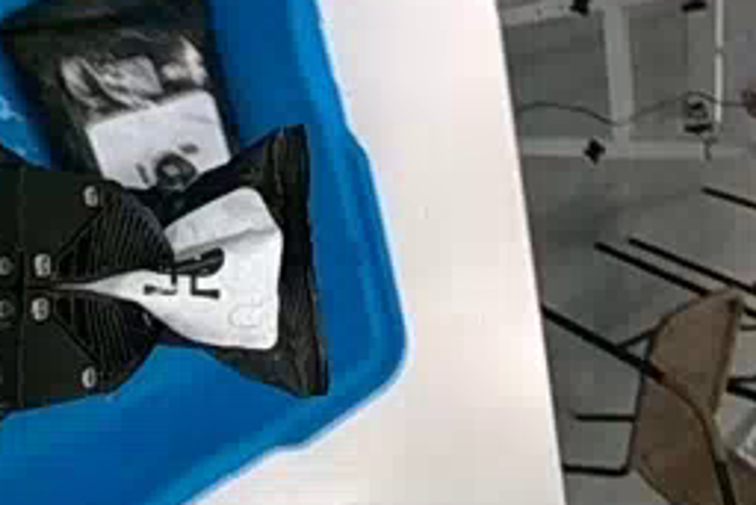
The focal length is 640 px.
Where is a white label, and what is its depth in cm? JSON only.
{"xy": [157, 143], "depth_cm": 27.8}
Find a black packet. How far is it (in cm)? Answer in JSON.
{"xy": [110, 45], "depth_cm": 26.0}
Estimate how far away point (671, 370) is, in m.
1.451
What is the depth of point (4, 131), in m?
0.262
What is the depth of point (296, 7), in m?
0.263
